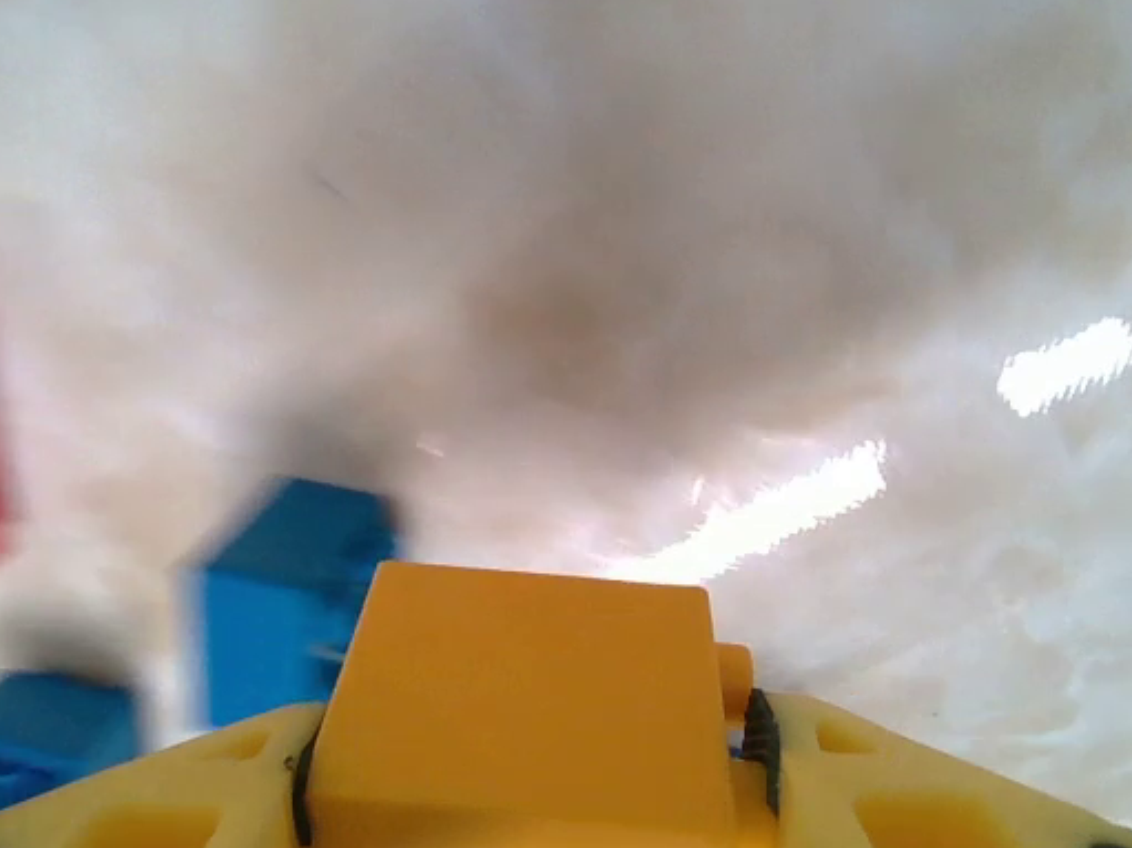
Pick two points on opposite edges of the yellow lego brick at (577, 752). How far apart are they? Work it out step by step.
True size ≈ 3.8 cm
Edges: (315, 752), (725, 752)
Size in the image = 725 - 315 = 410 px
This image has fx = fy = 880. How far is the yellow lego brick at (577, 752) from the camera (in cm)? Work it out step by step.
Distance = focal length × true size / size in the image = 880 × 3.8 / 410 = 8.2 cm
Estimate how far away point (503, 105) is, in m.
0.125
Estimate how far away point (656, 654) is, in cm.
9.0
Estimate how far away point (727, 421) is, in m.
0.136
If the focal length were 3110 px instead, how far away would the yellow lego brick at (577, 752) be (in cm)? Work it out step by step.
Distance = focal length × true size / size in the image = 3110 × 3.8 / 410 = 28.8 cm
